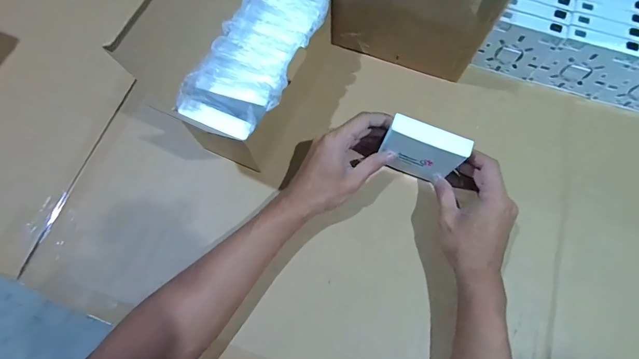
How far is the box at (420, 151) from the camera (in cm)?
39.1
